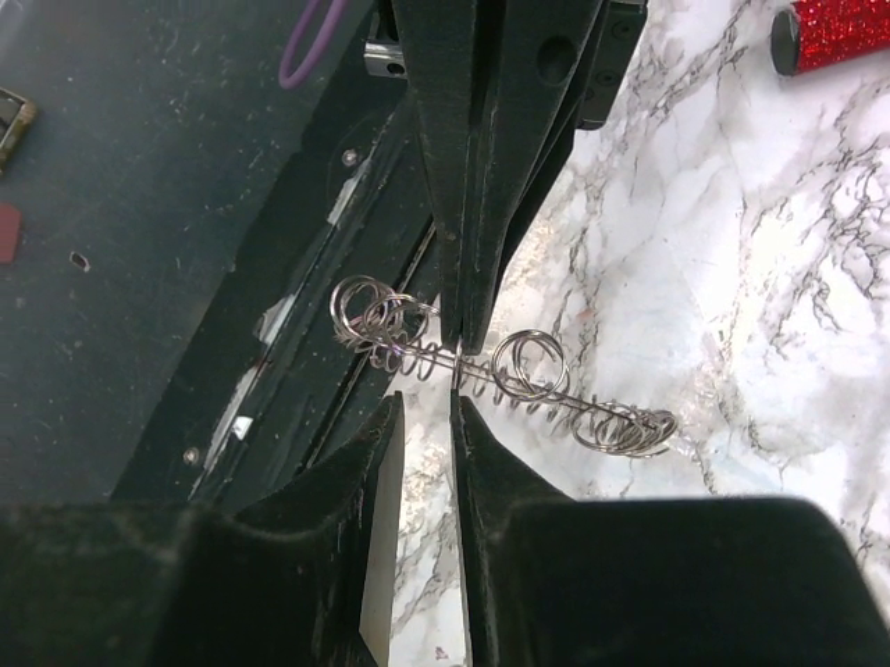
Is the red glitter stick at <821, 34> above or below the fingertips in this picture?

The red glitter stick at <821, 34> appears above the fingertips in the picture.

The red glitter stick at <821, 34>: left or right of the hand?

Right, that's it.

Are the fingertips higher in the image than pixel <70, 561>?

Yes.

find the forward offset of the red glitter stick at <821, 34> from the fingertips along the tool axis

Around 23.4 cm to go.

